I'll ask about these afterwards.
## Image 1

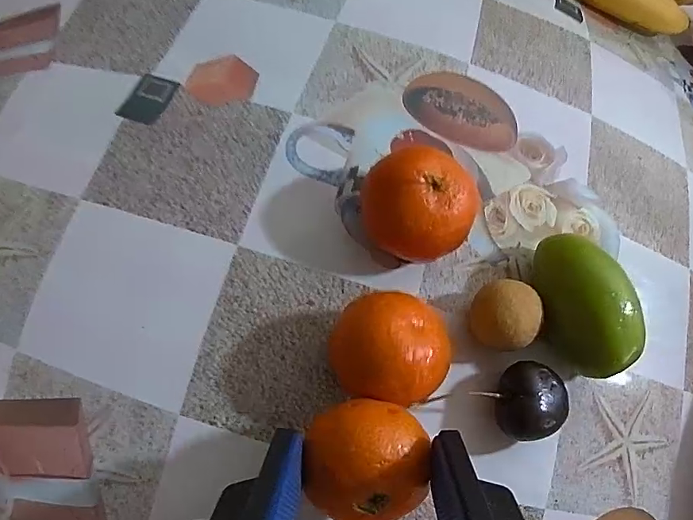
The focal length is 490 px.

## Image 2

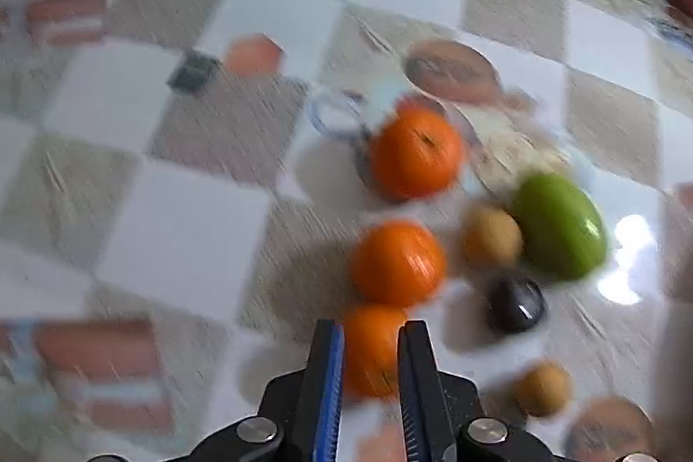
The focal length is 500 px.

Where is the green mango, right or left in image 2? Right
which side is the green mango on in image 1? Right
